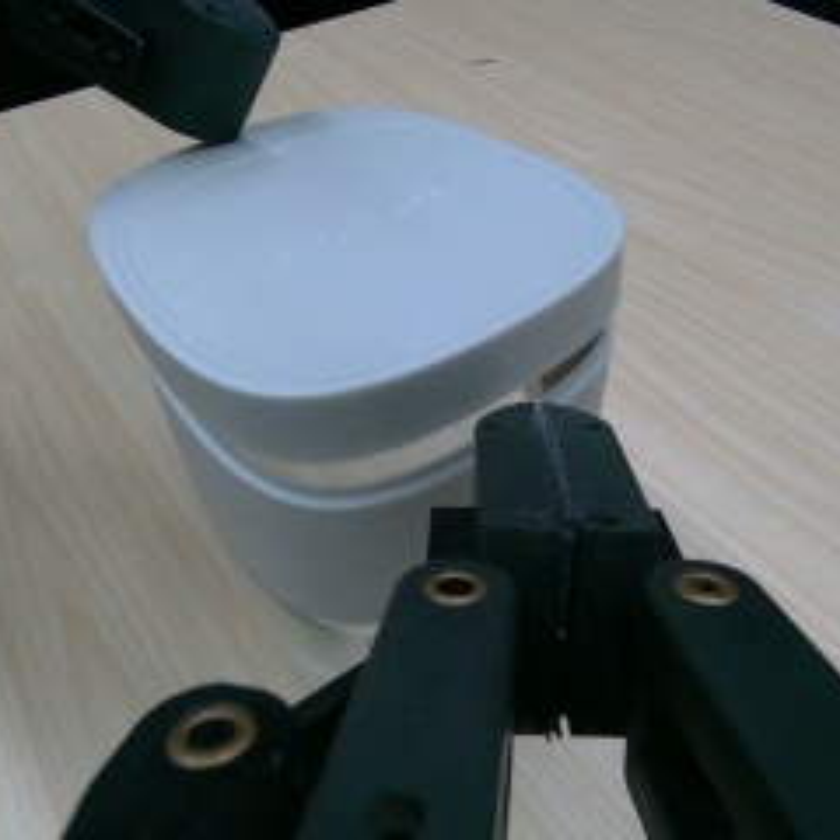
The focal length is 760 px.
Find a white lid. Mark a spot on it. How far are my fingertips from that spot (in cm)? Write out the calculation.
Where the fingertips would meet: pixel (531, 463), depth ≈ 11.2 cm
White lid: pixel (362, 264), depth ≈ 11.9 cm
Ahead = object depth − fingertip depth = 11.9 − 11.2 = 0.7 cm
Right of the fingertips ≈ -2.6 cm
Down from the fingertips ≈ -3.1 cm
Straight-line distance = √(ahead² + right² + down²) = √(0.7² + (-2.6)² + (-3.1)²) = 4.1 cm
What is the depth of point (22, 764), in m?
0.178
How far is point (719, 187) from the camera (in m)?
0.351
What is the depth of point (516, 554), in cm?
8.0
